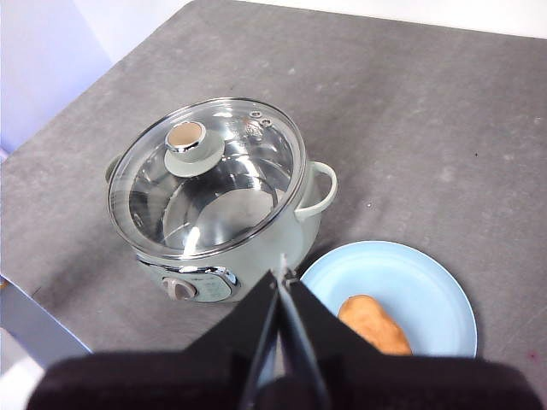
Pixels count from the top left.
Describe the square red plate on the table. The plate is actually round and light blue.
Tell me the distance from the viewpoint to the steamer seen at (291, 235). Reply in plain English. 43.3 cm or so.
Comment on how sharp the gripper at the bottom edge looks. The dark gripper at the bottom edge looks blurry and out of focus.
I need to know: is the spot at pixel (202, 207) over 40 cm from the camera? yes
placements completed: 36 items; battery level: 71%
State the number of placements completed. 36 items
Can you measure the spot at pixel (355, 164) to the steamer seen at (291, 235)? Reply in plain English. Roughly 20.5 cm in a straight line.
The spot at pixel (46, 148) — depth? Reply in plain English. That's 76.9 cm.
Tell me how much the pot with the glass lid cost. Can't tell from the photo.
